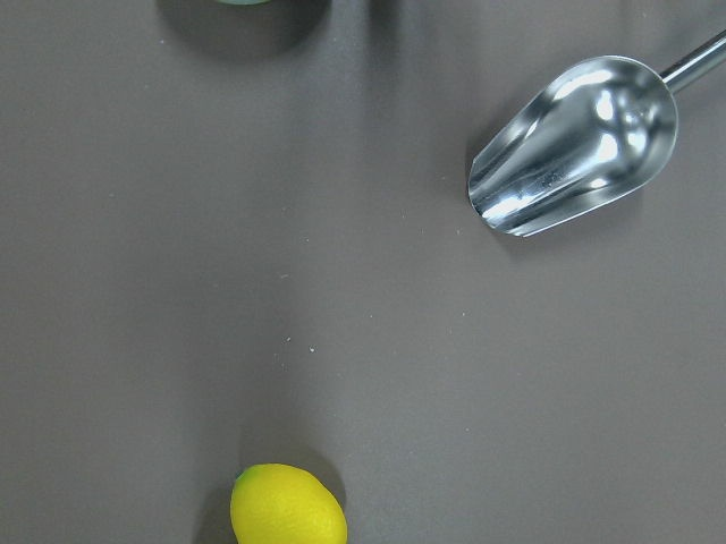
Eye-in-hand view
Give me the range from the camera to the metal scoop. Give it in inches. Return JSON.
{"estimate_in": 14.6}
